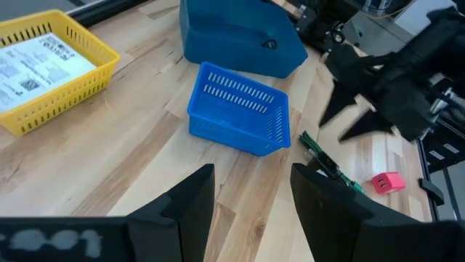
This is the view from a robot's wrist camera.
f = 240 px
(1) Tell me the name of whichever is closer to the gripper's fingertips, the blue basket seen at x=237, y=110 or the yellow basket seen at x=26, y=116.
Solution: the yellow basket
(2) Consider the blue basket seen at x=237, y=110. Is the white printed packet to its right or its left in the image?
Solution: left
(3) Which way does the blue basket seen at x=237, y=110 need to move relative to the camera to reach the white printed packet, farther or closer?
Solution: closer
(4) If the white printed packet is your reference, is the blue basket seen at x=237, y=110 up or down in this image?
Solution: down
